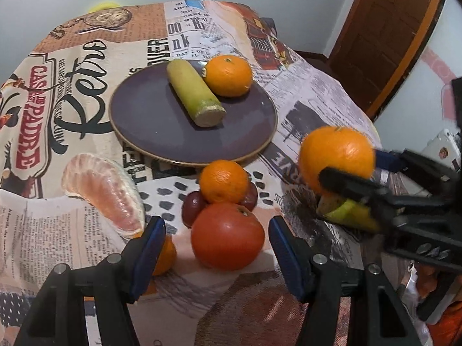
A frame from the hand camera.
Seen from the camera, which is farther off, the yellow-green stalk or the red fruit? Reply in plain English. Answer: The yellow-green stalk, I'd say.
Can you estimate how wide the yellow-green stalk actually is? Reply in plain English. Answer: I'd estimate 0.034 m.
